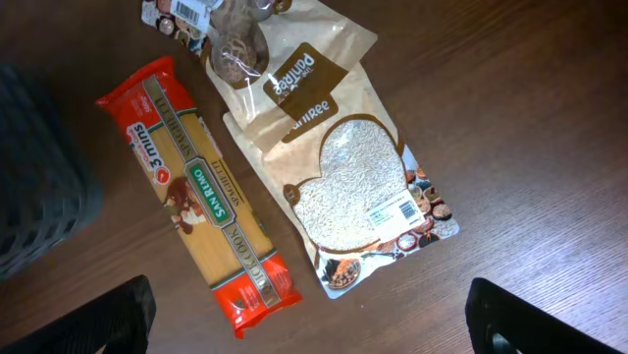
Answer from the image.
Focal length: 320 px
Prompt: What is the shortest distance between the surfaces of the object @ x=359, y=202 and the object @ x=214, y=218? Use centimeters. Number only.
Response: 2.0

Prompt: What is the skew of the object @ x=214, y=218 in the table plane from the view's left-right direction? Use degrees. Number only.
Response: 58

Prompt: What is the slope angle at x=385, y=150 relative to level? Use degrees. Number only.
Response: 12

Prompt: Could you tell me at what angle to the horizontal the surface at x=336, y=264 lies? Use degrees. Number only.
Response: 10

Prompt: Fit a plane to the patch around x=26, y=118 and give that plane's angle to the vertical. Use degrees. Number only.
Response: 6

